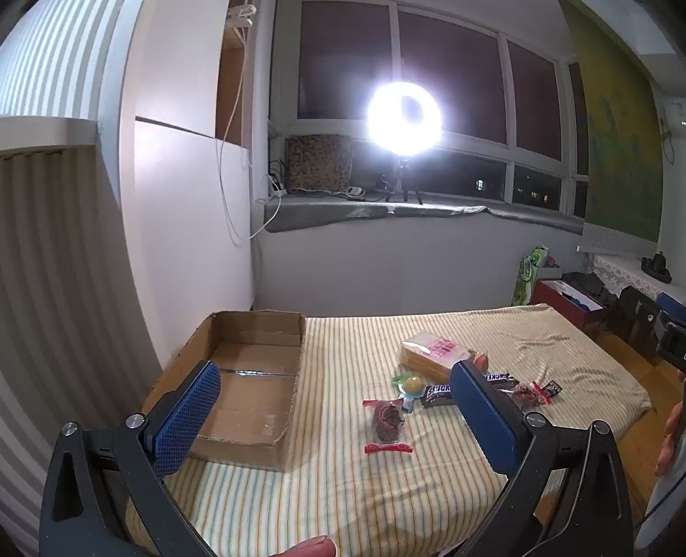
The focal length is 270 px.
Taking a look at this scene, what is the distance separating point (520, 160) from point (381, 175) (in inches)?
43.88

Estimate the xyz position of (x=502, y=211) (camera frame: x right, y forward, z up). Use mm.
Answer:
(656, 967, 278)

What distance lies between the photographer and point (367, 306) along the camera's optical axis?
102.4cm

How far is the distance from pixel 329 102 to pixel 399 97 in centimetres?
75.1

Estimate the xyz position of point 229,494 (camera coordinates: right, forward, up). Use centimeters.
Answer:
(-11.1, 19.0, -21.4)

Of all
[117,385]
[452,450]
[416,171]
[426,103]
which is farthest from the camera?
[416,171]

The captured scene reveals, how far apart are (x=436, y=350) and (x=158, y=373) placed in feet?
1.336

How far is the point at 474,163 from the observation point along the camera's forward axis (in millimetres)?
1587

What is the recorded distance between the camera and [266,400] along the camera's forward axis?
326 millimetres

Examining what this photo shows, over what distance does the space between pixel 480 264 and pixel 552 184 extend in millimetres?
1527

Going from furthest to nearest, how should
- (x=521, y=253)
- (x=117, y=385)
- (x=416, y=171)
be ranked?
(x=416, y=171) → (x=521, y=253) → (x=117, y=385)

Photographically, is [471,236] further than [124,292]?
Yes

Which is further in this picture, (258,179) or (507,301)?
(507,301)

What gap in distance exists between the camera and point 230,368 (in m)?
0.379

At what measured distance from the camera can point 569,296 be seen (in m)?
0.815

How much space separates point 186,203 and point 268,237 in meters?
0.490

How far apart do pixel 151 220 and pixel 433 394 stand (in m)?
0.444

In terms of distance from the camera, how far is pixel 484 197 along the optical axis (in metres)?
1.679

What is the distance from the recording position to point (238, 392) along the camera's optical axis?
335 mm

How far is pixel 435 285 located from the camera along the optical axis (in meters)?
1.017

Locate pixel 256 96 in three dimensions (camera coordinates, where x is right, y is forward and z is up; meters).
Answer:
(-0.295, 0.761, 0.634)

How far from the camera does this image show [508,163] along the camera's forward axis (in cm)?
158.3

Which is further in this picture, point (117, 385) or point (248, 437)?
point (117, 385)
